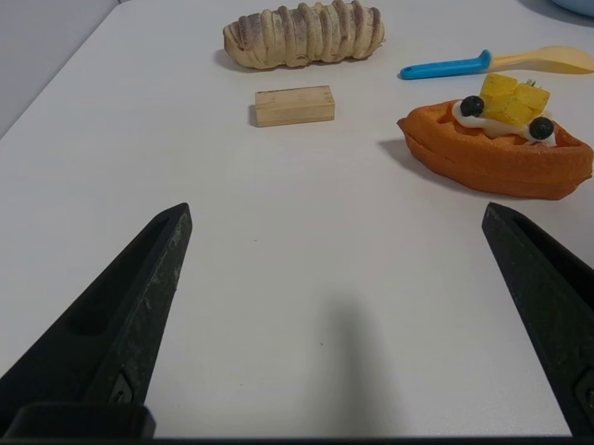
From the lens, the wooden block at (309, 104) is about 0.299 m away.
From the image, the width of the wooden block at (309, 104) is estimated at 0.026 m.
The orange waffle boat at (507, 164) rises 0.034 m from the table.
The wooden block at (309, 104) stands 0.018 m high.
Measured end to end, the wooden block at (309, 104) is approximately 0.059 m.
